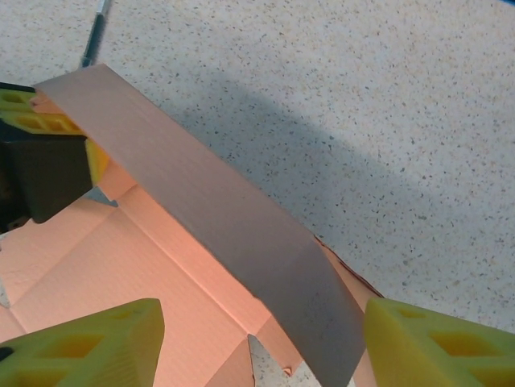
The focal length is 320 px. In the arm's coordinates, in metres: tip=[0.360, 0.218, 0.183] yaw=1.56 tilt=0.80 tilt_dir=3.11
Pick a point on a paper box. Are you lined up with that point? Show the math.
Paper box: at (149, 247)
Spot straight below the gripper: (262, 313)
Error right in the picture ≈ -0.082 m
Error up in the picture ≈ 0.045 m
Picture right, in the arm's axes = (cos(yaw), sin(yaw)) = (cos(1.56), sin(1.56)) = (0.011, 1.000)
Picture up, in the arm's axes = (-sin(yaw), cos(yaw)) = (-1.000, 0.011)
Move = error right × picture right + error up × picture up = -0.082 × (0.011, 1.000) + 0.045 × (-1.000, 0.011) = (-0.046, -0.082) m
Target = tip + move = (0.360, 0.218) + (-0.046, -0.082) = (0.314, 0.136) m
Distance to move = √((-0.046)² + (-0.082)²) = 0.094 m
Lined up (within 0.02 m)? 0.094 ≥ 0.02, so no
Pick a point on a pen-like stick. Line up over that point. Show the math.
Pen-like stick: at (99, 23)
Spot straight below the gripper: (262, 313)
Error right in the picture ≈ -0.173 m
Error up in the picture ≈ 0.295 m
Picture right, in the arm's axes = (cos(yaw), sin(yaw)) = (cos(1.56), sin(1.56)) = (0.011, 1.000)
Picture up, in the arm's axes = (-sin(yaw), cos(yaw)) = (-1.000, 0.011)
Move = error right × picture right + error up × picture up = -0.173 × (0.011, 1.000) + 0.295 × (-1.000, 0.011) = (-0.297, -0.170) m
Target = tip + move = (0.360, 0.218) + (-0.297, -0.170) = (0.063, 0.048) m
Distance to move = √((-0.297)² + (-0.170)²) = 0.342 m
Lined up before moving (within 0.02 m)? 0.342 ≥ 0.02, so no
